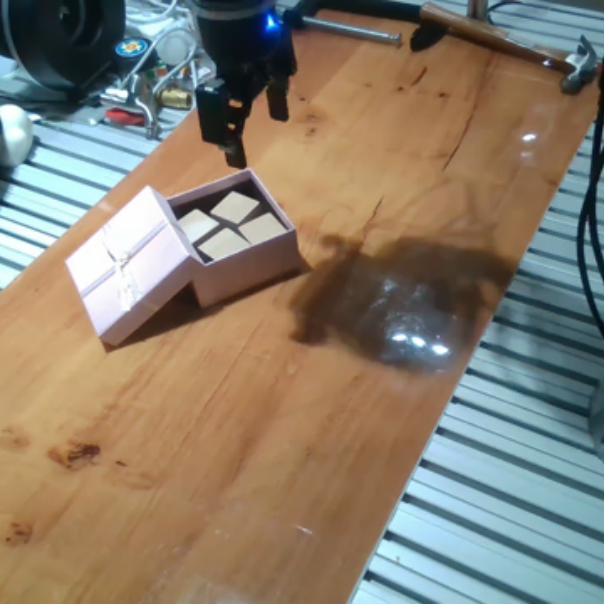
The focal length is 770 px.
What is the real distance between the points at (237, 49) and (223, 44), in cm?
1.3
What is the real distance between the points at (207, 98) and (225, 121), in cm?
2.9
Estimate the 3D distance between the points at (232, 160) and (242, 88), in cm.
7.5
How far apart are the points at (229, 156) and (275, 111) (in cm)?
9.9
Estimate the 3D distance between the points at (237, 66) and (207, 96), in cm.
4.3
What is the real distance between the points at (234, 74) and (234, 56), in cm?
2.1
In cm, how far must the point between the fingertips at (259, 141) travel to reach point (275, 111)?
4.5
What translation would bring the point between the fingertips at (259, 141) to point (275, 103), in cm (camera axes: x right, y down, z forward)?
1.7, -4.4, 1.0
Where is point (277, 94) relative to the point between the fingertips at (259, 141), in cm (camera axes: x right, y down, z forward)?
2.0, -5.1, 0.0
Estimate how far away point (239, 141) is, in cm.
78.2
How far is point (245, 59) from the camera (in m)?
0.725
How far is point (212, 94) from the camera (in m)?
0.724
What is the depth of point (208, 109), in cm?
74.2
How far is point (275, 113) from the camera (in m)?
0.859
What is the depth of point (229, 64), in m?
0.730
